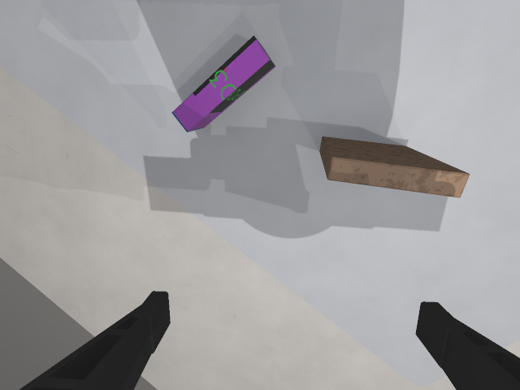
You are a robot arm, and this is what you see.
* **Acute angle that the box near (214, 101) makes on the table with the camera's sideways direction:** 37 deg
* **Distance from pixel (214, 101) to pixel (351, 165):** 10 cm
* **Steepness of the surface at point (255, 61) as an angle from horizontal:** 0 deg
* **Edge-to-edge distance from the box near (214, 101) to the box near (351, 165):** 6 cm
